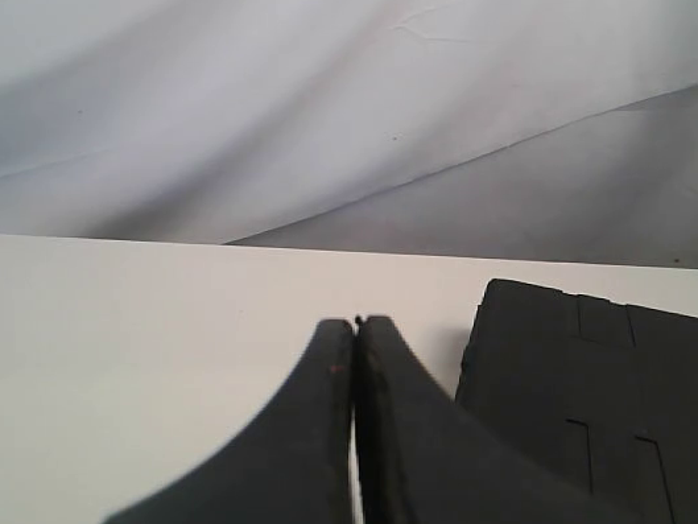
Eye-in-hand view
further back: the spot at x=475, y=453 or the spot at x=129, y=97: spot at x=129, y=97
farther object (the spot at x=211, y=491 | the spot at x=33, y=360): spot at x=33, y=360
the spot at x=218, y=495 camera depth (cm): 6
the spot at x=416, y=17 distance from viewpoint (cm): 87
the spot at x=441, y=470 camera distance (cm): 7
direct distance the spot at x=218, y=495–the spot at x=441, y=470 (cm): 2
